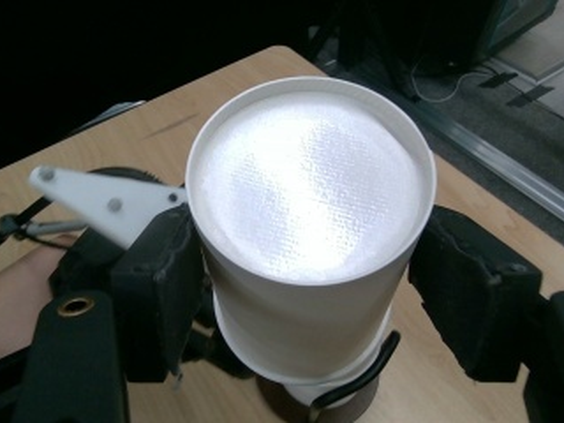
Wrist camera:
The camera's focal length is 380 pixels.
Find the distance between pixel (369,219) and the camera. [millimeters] 84
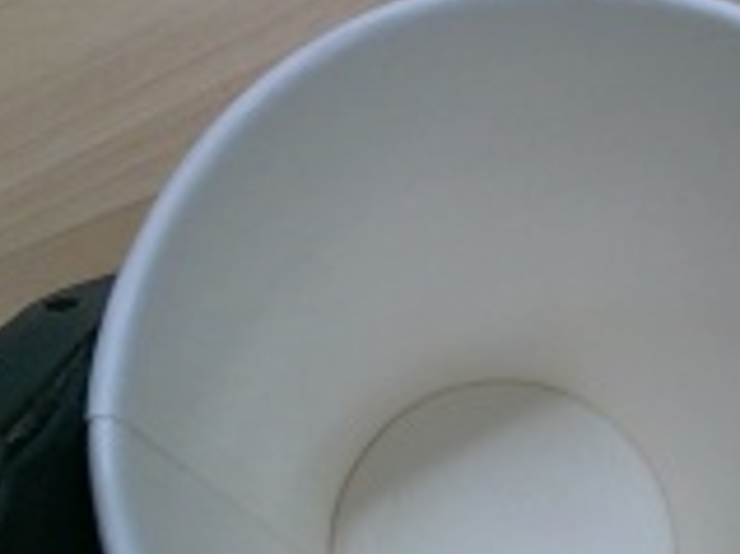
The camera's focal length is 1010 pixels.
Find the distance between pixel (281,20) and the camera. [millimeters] 199
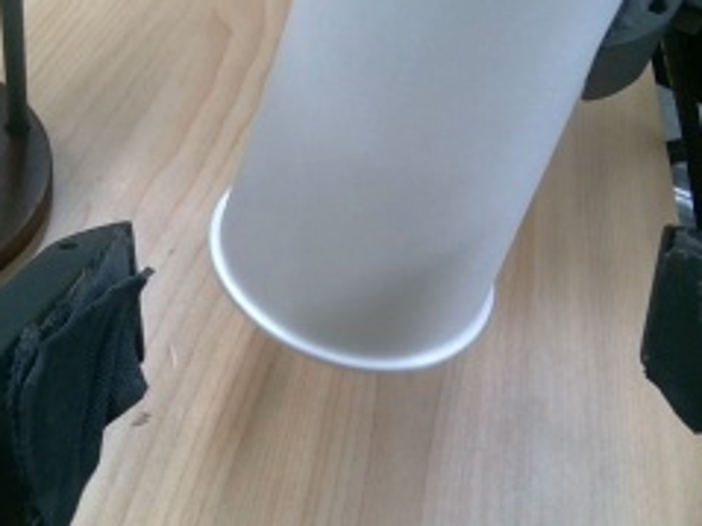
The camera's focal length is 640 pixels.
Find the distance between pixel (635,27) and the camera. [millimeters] 122
